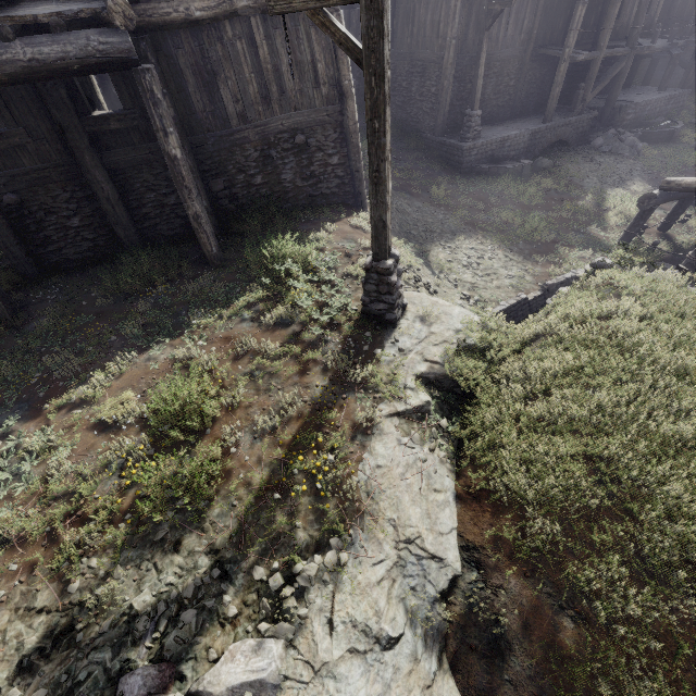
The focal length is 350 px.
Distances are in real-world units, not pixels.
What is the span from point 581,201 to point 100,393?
18.7m

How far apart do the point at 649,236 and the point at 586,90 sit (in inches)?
372

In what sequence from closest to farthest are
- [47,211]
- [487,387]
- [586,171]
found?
[487,387]
[47,211]
[586,171]

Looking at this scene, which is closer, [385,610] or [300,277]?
[385,610]

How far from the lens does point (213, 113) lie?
8.96 m

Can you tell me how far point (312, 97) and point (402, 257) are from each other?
501 cm

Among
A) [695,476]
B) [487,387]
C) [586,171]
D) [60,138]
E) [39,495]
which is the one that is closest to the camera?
[695,476]

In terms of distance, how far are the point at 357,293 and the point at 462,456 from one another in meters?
4.01

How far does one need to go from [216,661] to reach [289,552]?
1105mm

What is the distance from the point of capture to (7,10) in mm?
6129

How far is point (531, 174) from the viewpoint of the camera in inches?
664

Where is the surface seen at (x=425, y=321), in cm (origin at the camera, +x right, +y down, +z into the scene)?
(155, -53, 693)

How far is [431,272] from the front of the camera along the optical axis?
1144 cm

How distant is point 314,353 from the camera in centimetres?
613

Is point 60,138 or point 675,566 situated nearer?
point 675,566

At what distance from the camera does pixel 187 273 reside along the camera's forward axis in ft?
28.1

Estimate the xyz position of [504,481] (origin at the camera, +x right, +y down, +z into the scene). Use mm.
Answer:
(1979, 1690, 4414)

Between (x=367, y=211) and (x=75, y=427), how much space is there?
1025cm

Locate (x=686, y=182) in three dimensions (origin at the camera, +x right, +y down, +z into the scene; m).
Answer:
(10.93, -5.35, 11.23)

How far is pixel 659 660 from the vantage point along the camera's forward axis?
3.10 metres

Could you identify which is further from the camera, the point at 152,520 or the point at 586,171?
the point at 586,171

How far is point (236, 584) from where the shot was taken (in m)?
3.77

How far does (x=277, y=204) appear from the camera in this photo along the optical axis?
10914 millimetres
